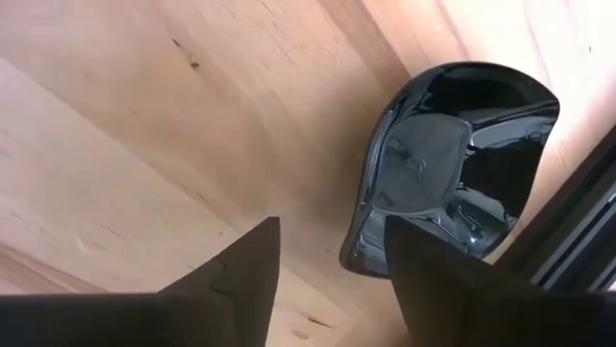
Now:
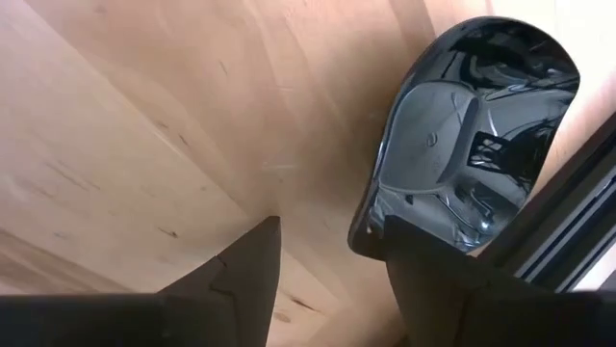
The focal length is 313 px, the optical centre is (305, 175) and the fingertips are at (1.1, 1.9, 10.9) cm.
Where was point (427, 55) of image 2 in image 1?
[402, 94]
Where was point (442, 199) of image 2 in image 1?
[433, 219]
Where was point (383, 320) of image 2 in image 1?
[398, 335]
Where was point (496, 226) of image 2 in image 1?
[484, 241]
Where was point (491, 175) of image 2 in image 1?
[478, 195]
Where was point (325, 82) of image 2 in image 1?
[313, 133]
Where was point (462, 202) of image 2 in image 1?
[452, 219]
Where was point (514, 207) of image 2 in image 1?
[500, 222]
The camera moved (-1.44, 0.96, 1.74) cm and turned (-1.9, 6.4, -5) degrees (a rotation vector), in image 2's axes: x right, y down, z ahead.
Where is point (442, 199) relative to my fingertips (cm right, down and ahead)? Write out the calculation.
In image 1: (433, 219)
Lens distortion: small
Corrected for the turn = (433, 219) rotated by (1.9, -6.4, 5) degrees = (390, 216)
Parallax in x = 390 − 442 = -52 px
Pixels from centre = 390 − 305 = 85 px
Depth = (focal length × move right − pixels from centre × move ahead) / parallax = (313 × (-1.44) − 85 × 1.74) / (-52) = (-450.72 − 147.9) / (-52) = -598.62 / (-52) = 11.5 cm
Right of the camera = (x − centre x) × depth / focal length = (442 − 305) × 11.5 / 313 = 5.0 cm
Down from the camera = (y − centre y) × depth / focal length = (199 − 175) × 11.5 / 313 = 0.9 cm
From the fingertips = (right, down, depth) − fingertips = (5.0, 0.9, 11.5) − (1.1, 1.9, 10.9) = (3.9, -1.0, 0.6) cm
Between the fingers? maybe
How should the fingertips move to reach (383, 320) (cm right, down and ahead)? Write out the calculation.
In image 1: (398, 335)
Lens distortion: small
Corrected for the turn = (398, 335) rotated by (1.9, -6.4, 5) degrees = (347, 324)
Parallax in x = 347 − 383 = -36 px
Pixels from centre = 347 − 305 = 42 px
Depth = (focal length × move right − pixels from centre × move ahead) / parallax = (313 × (-1.44) − 42 × 1.74) / (-36) = (-450.72 − 73.08) / (-36) = -523.8 / (-36) = 14.5 cm
Right of the camera = (x − centre x) × depth / focal length = (383 − 305) × 14.5 / 313 = 3.6 cm
Down from the camera = (y − centre y) × depth / focal length = (320 − 175) × 14.5 / 313 = 6.7 cm
From the fingertips = (right, down, depth) − fingertips = (3.6, 6.7, 14.5) − (1.1, 1.9, 10.9) = (2.5, 4.8, 3.6) cm
Between the fingers? no
